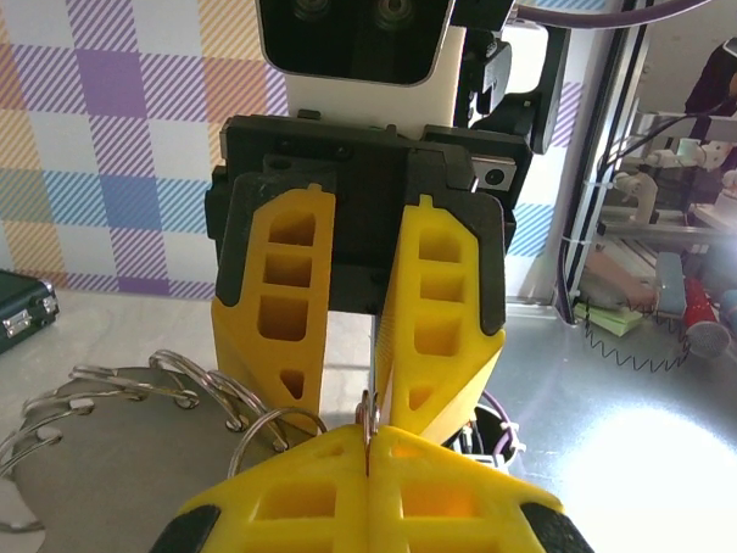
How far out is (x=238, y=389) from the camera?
0.103m

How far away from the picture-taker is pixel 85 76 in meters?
0.664

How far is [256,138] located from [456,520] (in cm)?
11.1

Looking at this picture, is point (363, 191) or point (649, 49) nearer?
point (363, 191)

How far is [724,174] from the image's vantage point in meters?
1.136

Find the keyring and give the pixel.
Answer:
[186, 400]

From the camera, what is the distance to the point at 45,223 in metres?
0.769

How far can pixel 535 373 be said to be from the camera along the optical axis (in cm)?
62.1

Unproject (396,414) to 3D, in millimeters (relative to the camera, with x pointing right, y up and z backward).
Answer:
(6, -28, -98)

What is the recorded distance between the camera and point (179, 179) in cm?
73.0

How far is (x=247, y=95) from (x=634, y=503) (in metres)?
0.672

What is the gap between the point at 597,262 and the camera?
0.856 meters

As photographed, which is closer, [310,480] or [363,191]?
[310,480]

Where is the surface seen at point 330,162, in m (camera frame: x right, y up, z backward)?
(-0.011, 0.033, -0.138)

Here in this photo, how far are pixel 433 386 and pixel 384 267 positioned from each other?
2.48 inches

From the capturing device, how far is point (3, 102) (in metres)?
0.683

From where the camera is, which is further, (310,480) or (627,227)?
(627,227)

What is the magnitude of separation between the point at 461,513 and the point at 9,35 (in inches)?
33.32
